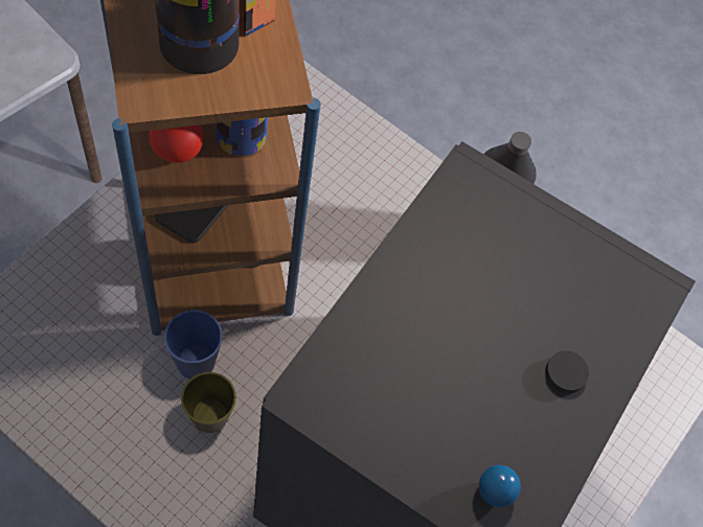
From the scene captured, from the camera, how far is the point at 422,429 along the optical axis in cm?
97.0

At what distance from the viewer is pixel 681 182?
8.675 feet

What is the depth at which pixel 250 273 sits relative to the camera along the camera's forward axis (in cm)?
155.6

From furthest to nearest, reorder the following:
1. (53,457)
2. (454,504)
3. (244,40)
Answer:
(53,457)
(244,40)
(454,504)

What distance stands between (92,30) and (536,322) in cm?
199.5

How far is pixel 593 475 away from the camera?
1.480m

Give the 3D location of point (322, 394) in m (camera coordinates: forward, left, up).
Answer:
(0.976, 0.029, -0.133)

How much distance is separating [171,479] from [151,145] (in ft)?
1.637

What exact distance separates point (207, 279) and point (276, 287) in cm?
11.1

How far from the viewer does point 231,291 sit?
5.047 feet

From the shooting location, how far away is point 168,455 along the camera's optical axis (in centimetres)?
142.4

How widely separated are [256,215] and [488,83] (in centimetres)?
149.6

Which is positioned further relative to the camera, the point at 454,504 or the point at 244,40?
the point at 244,40

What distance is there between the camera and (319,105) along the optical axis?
106.2 centimetres

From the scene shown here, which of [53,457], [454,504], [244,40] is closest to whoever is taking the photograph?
[454,504]

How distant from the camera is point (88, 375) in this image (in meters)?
1.466

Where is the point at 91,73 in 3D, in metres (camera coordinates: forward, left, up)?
(2.600, 0.699, 0.511)

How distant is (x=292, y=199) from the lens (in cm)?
164.8

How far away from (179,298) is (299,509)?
1.505ft

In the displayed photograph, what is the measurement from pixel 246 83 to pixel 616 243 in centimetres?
45.4

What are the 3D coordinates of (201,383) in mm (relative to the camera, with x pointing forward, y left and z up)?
(1421, 221, -176)
